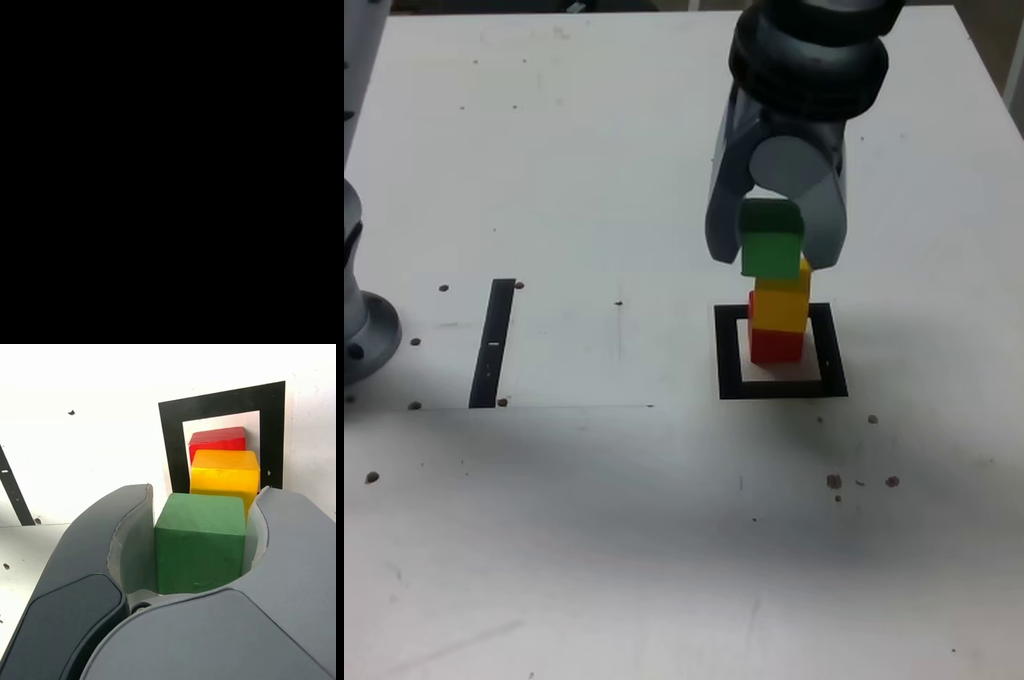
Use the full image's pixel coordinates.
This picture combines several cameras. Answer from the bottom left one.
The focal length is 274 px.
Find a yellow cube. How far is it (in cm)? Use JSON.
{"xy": [224, 475], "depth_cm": 16.1}
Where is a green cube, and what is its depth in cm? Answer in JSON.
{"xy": [198, 541], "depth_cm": 11.8}
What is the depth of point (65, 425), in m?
0.254
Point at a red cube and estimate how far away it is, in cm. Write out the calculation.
Location: (218, 438)
Edges: (189, 449), (244, 435)
Size in pixels = √((244 - 189)² + (449 - 435)²) = 57 px
True size ≈ 4.1 cm
Depth = focal length × true size / size in pixels = 274 × 4.1 / 57 = 19.7 cm
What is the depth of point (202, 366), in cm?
20.8
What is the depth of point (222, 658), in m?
0.050
